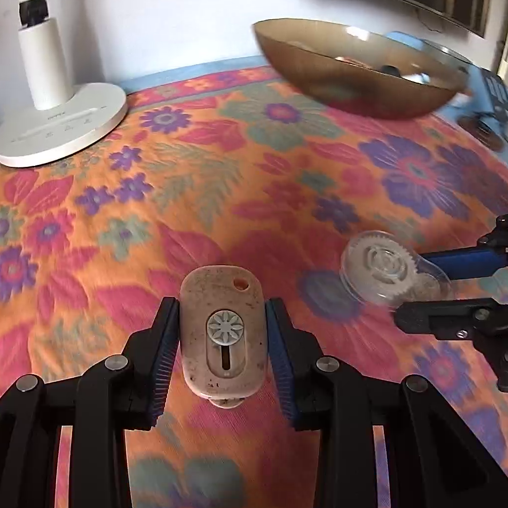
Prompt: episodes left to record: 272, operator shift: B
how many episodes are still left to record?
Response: 272 episodes

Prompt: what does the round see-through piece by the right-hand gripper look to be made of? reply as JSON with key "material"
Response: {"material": "clear plastic"}

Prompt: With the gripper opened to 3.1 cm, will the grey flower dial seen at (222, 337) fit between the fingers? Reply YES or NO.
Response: YES

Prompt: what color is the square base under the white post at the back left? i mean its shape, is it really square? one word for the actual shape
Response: Round

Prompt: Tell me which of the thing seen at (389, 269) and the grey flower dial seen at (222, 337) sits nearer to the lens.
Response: grey flower dial

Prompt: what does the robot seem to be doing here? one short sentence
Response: It seems to be gripping a small pinkish device with a slider while a second gripper handles a clear plastic piece.

